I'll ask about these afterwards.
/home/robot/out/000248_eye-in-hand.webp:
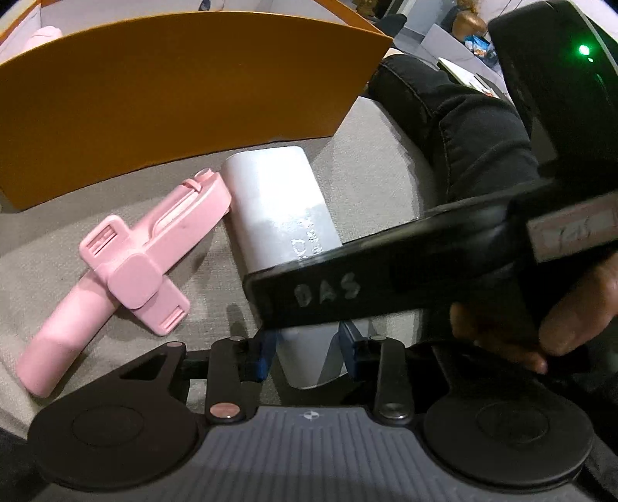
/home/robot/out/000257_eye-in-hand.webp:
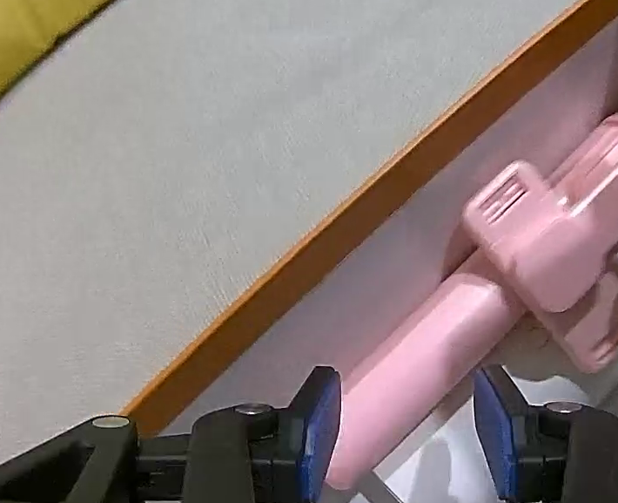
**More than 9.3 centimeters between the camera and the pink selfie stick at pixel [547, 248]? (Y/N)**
Y

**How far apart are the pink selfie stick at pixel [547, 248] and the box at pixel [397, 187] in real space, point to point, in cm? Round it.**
Measured in 3D, the distance from the pink selfie stick at pixel [547, 248] to the box at pixel [397, 187] is 5 centimeters.

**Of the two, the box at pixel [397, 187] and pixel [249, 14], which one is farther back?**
Checking the box at pixel [397, 187] against pixel [249, 14], the farther from the camera turns out to be pixel [249, 14].

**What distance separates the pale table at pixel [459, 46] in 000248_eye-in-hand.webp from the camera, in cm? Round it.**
Seen from the camera, the pale table at pixel [459, 46] in 000248_eye-in-hand.webp lies at a depth of 171 centimeters.

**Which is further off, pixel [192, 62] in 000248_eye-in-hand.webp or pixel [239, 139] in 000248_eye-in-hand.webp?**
Of pixel [192, 62] in 000248_eye-in-hand.webp and pixel [239, 139] in 000248_eye-in-hand.webp, the more distant from the viewpoint is pixel [239, 139] in 000248_eye-in-hand.webp.

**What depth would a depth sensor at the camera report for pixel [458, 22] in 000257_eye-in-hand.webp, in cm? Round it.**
The camera is separated from pixel [458, 22] in 000257_eye-in-hand.webp by 36 centimeters.

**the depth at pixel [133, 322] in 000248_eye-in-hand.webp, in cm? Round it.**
The scene depth at pixel [133, 322] in 000248_eye-in-hand.webp is 14 centimeters.

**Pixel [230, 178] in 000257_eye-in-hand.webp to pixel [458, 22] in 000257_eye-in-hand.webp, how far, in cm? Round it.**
From pixel [230, 178] in 000257_eye-in-hand.webp to pixel [458, 22] in 000257_eye-in-hand.webp it is 16 centimeters.

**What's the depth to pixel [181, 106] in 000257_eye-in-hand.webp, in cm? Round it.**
Pixel [181, 106] in 000257_eye-in-hand.webp lies at roughly 42 centimeters from the camera.

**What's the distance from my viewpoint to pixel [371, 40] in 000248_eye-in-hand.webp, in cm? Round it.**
Pixel [371, 40] in 000248_eye-in-hand.webp is at a depth of 17 centimeters.

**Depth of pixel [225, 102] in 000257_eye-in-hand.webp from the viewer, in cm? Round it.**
Looking through the camera, pixel [225, 102] in 000257_eye-in-hand.webp is about 40 centimeters away.

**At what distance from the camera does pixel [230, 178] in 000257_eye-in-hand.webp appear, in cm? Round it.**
The scene depth at pixel [230, 178] in 000257_eye-in-hand.webp is 36 centimeters.

